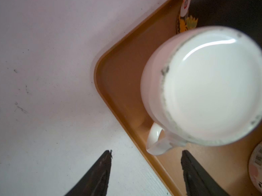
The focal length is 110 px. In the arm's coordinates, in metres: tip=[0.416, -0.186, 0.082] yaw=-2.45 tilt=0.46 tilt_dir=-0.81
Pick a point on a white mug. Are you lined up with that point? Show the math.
White mug: at (210, 86)
Spot straight below the gripper: (146, 132)
Offset right in the picture ≈ 0.032 m
Offset up in the picture ≈ 0.055 m
Picture right, in the arm's axes = (cos(yaw), sin(yaw)) = (cos(-2.45), sin(-2.45)) = (-0.770, -0.638)
Picture up, in the arm's axes = (-sin(yaw), cos(yaw)) = (0.638, -0.770)
Move = offset right * picture right + offset up * picture up = 0.032 * (-0.770, -0.638) + 0.055 * (0.638, -0.770) = (0.010, -0.063) m
Goal = tip + move = (0.416, -0.186) + (0.010, -0.063) = (0.426, -0.249) m
Length of the move = sqrt(0.010^2 + (-0.063)^2) = 0.064 m
Lined up (within 0.02 m)? 0.064 >= 0.02, so no
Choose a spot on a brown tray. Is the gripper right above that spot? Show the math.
Brown tray: at (120, 73)
Spot straight below the gripper: (146, 132)
Offset right in the picture ≈ -0.037 m
Offset up in the picture ≈ 0.077 m
Picture right, in the arm's axes = (cos(yaw), sin(yaw)) = (cos(-2.45), sin(-2.45)) = (-0.770, -0.638)
Picture up, in the arm's axes = (-sin(yaw), cos(yaw)) = (0.638, -0.770)
Move = offset right * picture right + offset up * picture up = -0.037 * (-0.770, -0.638) + 0.077 * (0.638, -0.770) = (0.078, -0.036) m
Goal = tip + move = (0.416, -0.186) + (0.078, -0.036) = (0.494, -0.222) m
Length of the move = sqrt(0.078^2 + (-0.036)^2) = 0.086 m
Lined up (within 0.02 m)? 0.086 >= 0.02, so no
